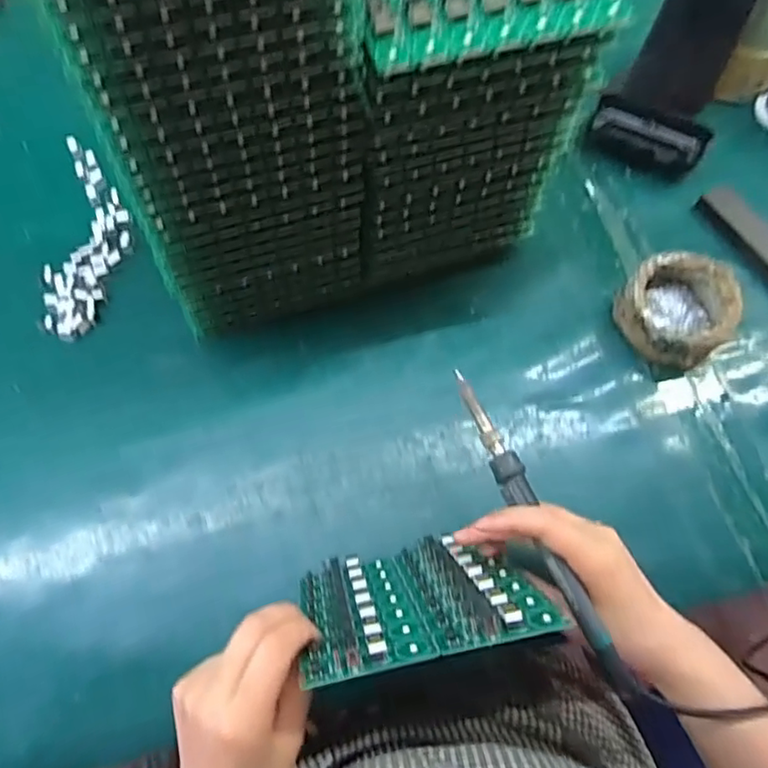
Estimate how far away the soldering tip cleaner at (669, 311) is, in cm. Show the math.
Edge pixels: (611, 311), (743, 311)
Actual size: about 10.8 cm
Apparent size = 743 - 611 = 132 px
Focal length: about 600 px
Depth = focal length * actual size / apparent size = 600 * 10.8 / 132 = 49.1 cm
